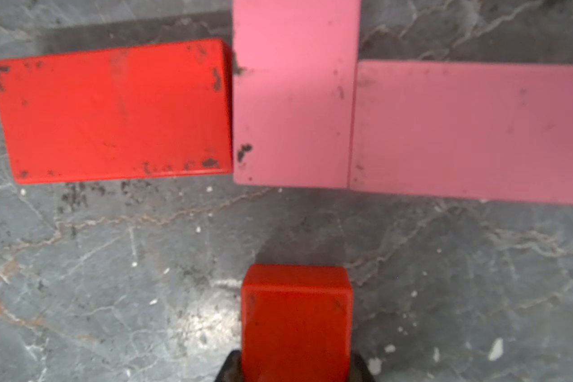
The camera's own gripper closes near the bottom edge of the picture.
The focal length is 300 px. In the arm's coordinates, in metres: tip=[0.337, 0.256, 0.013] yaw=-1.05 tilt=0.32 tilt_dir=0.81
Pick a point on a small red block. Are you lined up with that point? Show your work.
Small red block: pixel (295, 311)
Where the gripper would land: (298, 365)
Gap right in the image: about 0.000 m
Gap up in the image: about 0.023 m
Image right, in the arm's axes = (cos(yaw), sin(yaw)) = (cos(-1.05), sin(-1.05)) = (0.498, -0.867)
Image up, in the arm's axes = (-sin(yaw), cos(yaw)) = (0.867, 0.498)
Move = gap right * image right + gap up * image up = 0.000 * (0.498, -0.867) + 0.023 * (0.867, 0.498) = (0.020, 0.011) m
Target = tip + move = (0.337, 0.256) + (0.020, 0.011) = (0.357, 0.267) m
Distance to move = sqrt(0.020^2 + 0.011^2) = 0.023 m
Lined up (within 0.02 m)? 0.023 >= 0.02, so no
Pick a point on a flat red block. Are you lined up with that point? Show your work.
Flat red block: pixel (113, 109)
Where the gripper would land: (298, 365)
Gap right in the image: about -0.045 m
Gap up in the image: about 0.072 m
Image right, in the arm's axes = (cos(yaw), sin(yaw)) = (cos(-1.05), sin(-1.05)) = (0.498, -0.867)
Image up, in the arm's axes = (-sin(yaw), cos(yaw)) = (0.867, 0.498)
Move = gap right * image right + gap up * image up = -0.045 * (0.498, -0.867) + 0.072 * (0.867, 0.498) = (0.040, 0.075) m
Target = tip + move = (0.337, 0.256) + (0.040, 0.075) = (0.377, 0.331) m
Distance to move = sqrt(0.040^2 + 0.075^2) = 0.085 m
Lined up (within 0.02 m)? 0.085 >= 0.02, so no
